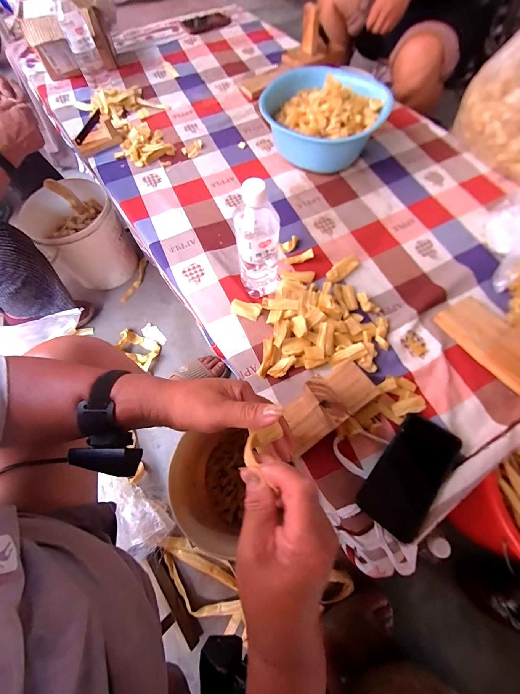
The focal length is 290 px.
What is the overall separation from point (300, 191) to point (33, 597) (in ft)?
2.425

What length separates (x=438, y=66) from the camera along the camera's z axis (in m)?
0.791

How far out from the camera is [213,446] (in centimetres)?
75.4

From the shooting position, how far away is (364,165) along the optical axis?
0.680 meters

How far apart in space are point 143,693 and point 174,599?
44.0cm

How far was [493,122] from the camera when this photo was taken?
23.13 inches

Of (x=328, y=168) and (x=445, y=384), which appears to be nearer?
(x=445, y=384)

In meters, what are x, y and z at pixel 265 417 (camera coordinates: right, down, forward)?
(0.005, 0.064, 0.267)

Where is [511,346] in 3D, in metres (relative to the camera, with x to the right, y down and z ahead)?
(0.385, -0.001, 0.446)

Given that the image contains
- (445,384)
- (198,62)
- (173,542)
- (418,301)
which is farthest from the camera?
(198,62)

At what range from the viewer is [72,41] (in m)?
0.741

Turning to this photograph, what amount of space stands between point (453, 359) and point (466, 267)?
0.182m

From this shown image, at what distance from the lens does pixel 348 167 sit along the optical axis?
66.6 cm

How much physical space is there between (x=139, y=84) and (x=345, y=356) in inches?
39.04

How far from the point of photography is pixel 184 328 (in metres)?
0.937

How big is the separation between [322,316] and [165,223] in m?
0.414

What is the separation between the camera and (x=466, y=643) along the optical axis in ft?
1.904

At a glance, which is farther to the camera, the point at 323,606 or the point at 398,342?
the point at 323,606

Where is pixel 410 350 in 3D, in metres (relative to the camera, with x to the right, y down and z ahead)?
(0.255, 0.006, 0.496)

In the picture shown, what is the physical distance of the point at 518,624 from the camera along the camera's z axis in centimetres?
47.2

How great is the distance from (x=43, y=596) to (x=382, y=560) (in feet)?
1.151

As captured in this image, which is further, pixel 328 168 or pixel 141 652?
pixel 328 168

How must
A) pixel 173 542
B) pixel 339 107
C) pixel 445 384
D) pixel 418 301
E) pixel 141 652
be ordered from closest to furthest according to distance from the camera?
pixel 141 652, pixel 445 384, pixel 418 301, pixel 339 107, pixel 173 542
